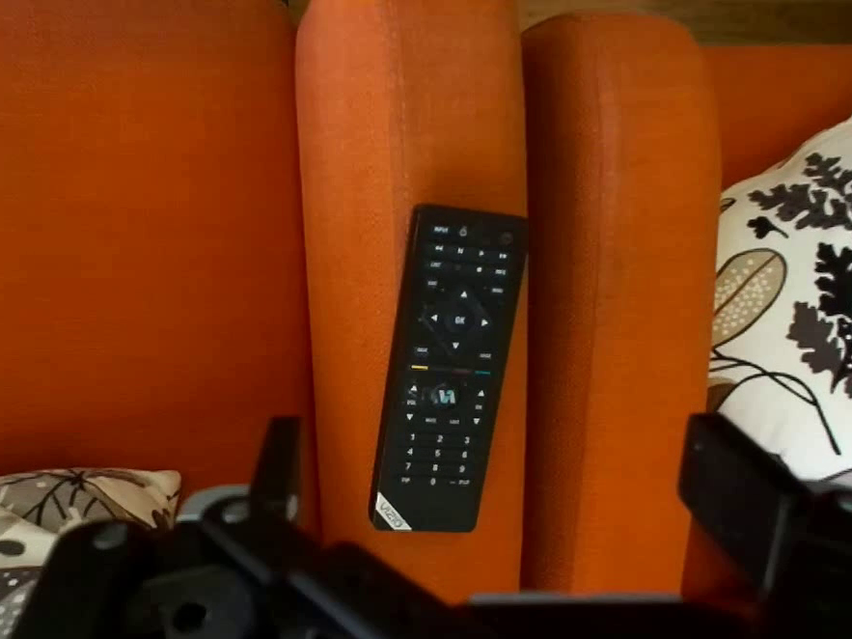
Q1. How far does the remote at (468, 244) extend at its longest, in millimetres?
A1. I'd say 160mm.

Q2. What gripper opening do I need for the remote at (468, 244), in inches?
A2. It measures about 2.2in.

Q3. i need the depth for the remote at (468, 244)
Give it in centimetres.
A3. Close to 32.9cm.

